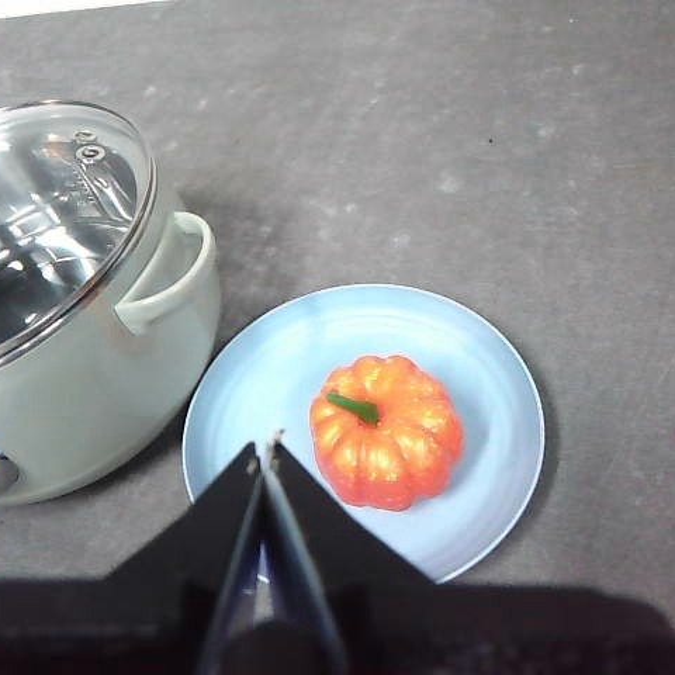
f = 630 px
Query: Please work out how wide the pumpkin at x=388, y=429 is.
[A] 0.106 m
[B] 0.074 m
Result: [B]
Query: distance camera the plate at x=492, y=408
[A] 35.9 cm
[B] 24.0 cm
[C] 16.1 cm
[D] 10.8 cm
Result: [A]
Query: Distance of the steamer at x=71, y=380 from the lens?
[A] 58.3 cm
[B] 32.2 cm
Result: [B]
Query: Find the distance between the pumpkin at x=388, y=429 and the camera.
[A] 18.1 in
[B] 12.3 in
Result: [B]
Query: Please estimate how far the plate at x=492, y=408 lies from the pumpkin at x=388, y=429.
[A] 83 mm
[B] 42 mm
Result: [A]
